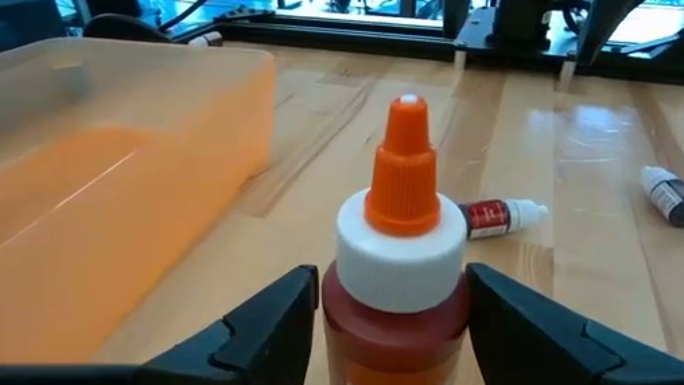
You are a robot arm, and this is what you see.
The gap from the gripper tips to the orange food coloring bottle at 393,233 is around 30 millimetres.
